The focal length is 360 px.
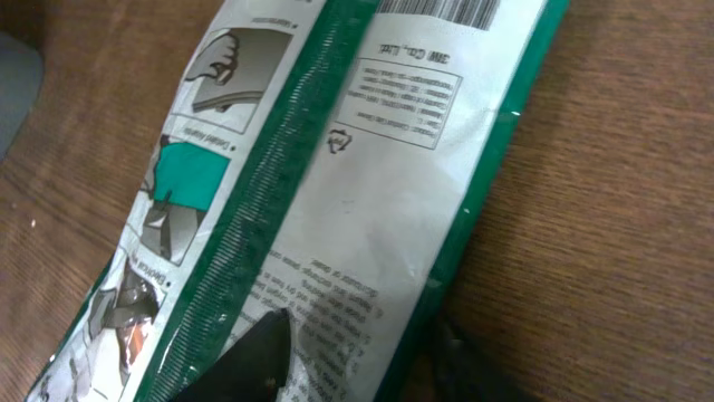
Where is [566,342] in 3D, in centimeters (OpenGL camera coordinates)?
(5.3, -3.6, -9.0)

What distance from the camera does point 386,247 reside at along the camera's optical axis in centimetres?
9.7

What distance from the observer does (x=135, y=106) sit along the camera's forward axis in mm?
190

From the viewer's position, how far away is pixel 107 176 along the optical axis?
0.182 meters

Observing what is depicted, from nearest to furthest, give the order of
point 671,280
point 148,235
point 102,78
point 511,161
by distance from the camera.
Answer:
1. point 671,280
2. point 511,161
3. point 148,235
4. point 102,78

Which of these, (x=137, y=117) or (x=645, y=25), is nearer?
(x=645, y=25)

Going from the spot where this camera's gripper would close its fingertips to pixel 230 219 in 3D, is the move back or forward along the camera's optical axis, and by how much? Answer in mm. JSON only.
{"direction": "forward", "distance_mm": 24}

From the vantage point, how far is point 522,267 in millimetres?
99

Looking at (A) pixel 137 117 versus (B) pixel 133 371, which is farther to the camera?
(A) pixel 137 117

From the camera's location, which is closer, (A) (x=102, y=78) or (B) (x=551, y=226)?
(B) (x=551, y=226)

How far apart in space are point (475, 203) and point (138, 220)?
12.2 centimetres

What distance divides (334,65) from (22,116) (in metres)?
0.231

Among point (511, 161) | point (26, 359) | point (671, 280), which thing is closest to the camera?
point (671, 280)

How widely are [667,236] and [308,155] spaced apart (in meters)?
0.099

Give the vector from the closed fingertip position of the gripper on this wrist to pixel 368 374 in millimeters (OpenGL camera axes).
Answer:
(4, -8, 7)

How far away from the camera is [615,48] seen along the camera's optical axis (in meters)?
0.106

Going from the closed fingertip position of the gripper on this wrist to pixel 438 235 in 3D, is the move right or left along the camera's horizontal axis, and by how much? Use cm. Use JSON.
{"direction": "right", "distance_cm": 2.2}

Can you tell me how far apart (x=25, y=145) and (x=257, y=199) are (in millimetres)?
206

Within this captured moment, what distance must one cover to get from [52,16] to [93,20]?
55 mm

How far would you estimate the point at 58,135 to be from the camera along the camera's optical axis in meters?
0.212

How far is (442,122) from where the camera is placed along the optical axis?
0.102 meters

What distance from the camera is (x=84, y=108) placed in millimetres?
209

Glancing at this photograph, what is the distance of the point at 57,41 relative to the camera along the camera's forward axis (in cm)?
24.7

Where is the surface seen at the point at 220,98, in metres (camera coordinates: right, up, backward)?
(-0.050, 0.038, -0.134)

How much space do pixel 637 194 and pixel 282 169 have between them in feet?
0.329

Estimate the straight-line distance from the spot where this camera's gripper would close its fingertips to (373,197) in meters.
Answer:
0.037

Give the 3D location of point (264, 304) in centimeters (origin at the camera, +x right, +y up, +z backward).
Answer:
(-2.7, -3.1, -10.9)
